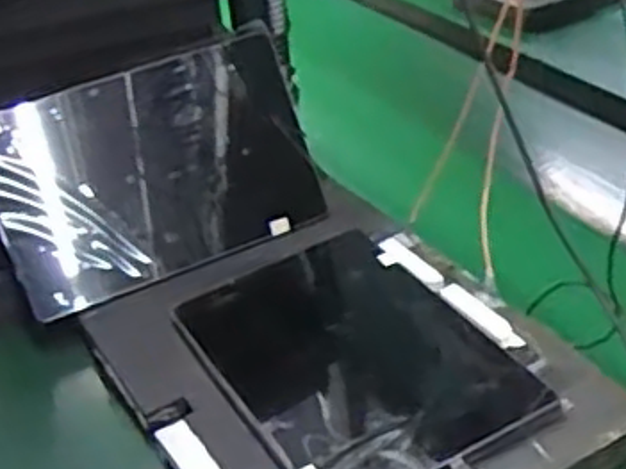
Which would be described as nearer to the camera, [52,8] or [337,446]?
[337,446]

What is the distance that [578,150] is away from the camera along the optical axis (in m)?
0.973

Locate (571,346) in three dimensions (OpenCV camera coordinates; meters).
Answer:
(0.173, 0.075, 0.680)

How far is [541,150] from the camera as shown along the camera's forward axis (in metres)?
0.974

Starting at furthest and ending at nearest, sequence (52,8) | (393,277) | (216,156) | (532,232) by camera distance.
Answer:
(216,156) > (532,232) > (393,277) > (52,8)

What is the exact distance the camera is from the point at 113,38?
2.414 feet

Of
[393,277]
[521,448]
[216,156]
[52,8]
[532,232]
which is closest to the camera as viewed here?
[521,448]

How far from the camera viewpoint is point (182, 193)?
148.4 cm

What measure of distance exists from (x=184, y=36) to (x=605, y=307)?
383 millimetres

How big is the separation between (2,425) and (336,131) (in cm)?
50.6

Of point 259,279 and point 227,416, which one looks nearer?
point 227,416

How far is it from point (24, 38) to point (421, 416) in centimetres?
37.2

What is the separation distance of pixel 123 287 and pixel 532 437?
1.082ft

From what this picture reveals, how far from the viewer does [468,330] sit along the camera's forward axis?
683 mm

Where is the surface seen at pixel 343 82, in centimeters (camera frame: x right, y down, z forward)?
(3.6, -17.9, 118.7)

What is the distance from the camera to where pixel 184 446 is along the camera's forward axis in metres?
0.647

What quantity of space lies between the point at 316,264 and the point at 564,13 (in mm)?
658

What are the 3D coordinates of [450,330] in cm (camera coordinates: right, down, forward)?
(9.2, 6.4, 68.2)

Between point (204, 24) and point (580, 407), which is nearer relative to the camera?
point (580, 407)

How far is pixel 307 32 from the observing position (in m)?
1.241

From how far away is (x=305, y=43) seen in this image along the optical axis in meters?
1.218

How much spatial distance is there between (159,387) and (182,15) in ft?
0.925

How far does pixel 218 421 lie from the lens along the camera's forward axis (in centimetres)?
65.6
